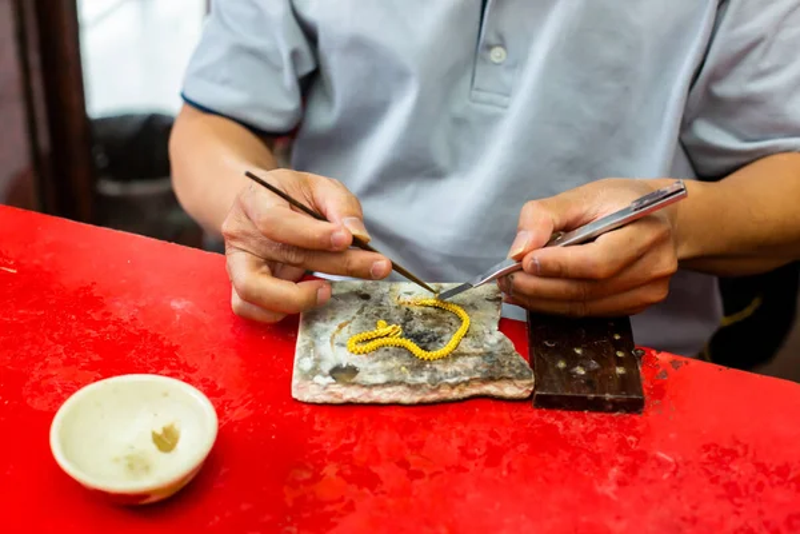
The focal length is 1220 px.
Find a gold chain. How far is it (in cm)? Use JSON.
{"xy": [396, 333], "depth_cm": 73.2}
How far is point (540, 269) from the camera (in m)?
0.733
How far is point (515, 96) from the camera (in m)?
0.887
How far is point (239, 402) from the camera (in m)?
0.691
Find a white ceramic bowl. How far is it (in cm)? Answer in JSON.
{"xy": [134, 437], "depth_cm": 64.6}
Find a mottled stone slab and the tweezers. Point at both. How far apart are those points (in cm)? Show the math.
Mottled stone slab: pixel (399, 365), depth ≈ 70.9 cm
Tweezers: pixel (583, 234), depth ≈ 73.8 cm
Difference in the image plane ≈ 13.5 cm
Depth difference = 73.8 - 70.9 = 2.9 cm
Straight-line distance = sqrt(difference in the image plane^2 + depth difference^2) = sqrt(13.5^2 + 2.9^2) = 13.8 cm
